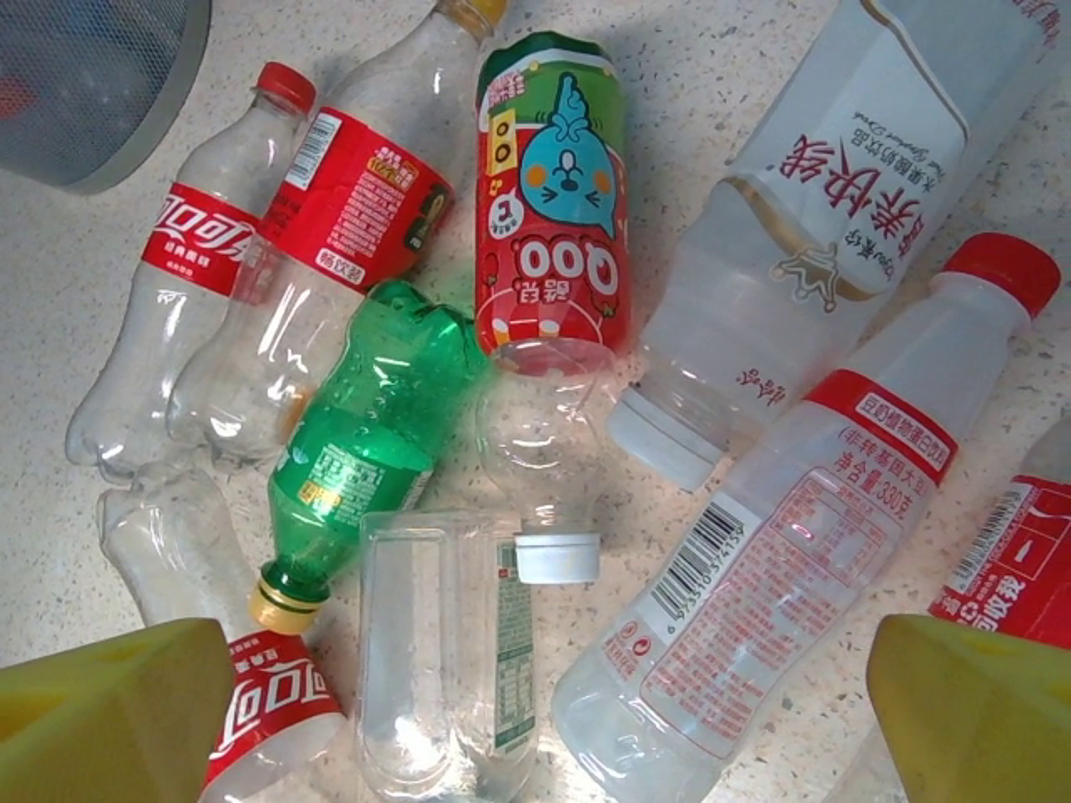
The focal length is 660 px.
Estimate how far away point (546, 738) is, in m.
0.260
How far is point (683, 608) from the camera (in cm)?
19.1
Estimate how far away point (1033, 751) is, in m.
0.064
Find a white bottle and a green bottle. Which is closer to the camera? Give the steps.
White bottle: at (656, 706), depth ≈ 18.5 cm
Green bottle: at (374, 430), depth ≈ 26.3 cm
Comparison: 18.5 < 26.3
Closer to the camera: white bottle
